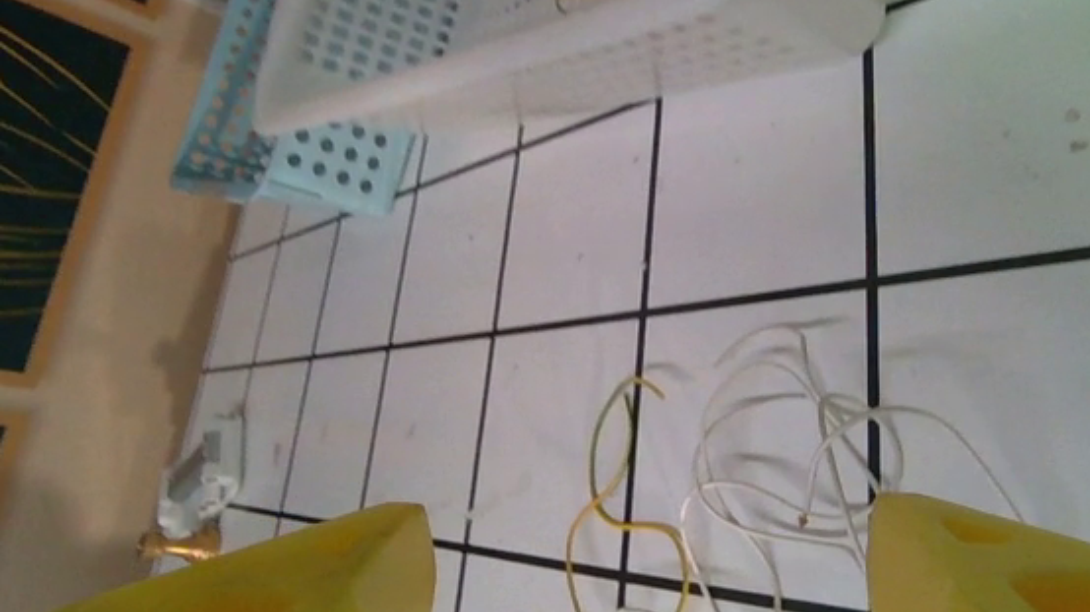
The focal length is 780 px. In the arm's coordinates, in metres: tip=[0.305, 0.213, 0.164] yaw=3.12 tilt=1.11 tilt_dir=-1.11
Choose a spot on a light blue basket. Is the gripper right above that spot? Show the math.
Light blue basket: at (343, 166)
Spot straight below the gripper: (1062, 583)
Offset right in the picture ≈ -0.329 m
Offset up in the picture ≈ 0.245 m
Picture right, in the arm's axes = (cos(yaw), sin(yaw)) = (cos(3.12), sin(3.12)) = (-1.000, 0.022)
Picture up, in the arm's axes = (-sin(yaw), cos(yaw)) = (-0.022, -1.000)
Move = offset right × picture right + offset up × picture up = -0.329 × (-1.000, 0.022) + 0.245 × (-0.022, -1.000) = (0.324, -0.252) m
Goal = tip + move = (0.305, 0.213) + (0.324, -0.252) = (0.629, -0.039) m
Distance to move = √(0.324² + (-0.252)²) = 0.410 m
Lined up (within 0.02 m)? 0.410 ≥ 0.02, so no
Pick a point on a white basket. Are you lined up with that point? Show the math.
White basket: at (418, 18)
Spot straight below the gripper: (1062, 583)
Offset right in the picture ≈ -0.263 m
Offset up in the picture ≈ 0.318 m
Picture right, in the arm's axes = (cos(yaw), sin(yaw)) = (cos(3.12), sin(3.12)) = (-1.000, 0.022)
Picture up, in the arm's axes = (-sin(yaw), cos(yaw)) = (-0.022, -1.000)
Move = offset right × picture right + offset up × picture up = -0.263 × (-1.000, 0.022) + 0.318 × (-0.022, -1.000) = (0.256, -0.324) m
Goal = tip + move = (0.305, 0.213) + (0.256, -0.324) = (0.561, -0.111) m
Distance to move = √(0.256² + (-0.324)²) = 0.413 m
Lined up (within 0.02 m)? 0.413 ≥ 0.02, so no
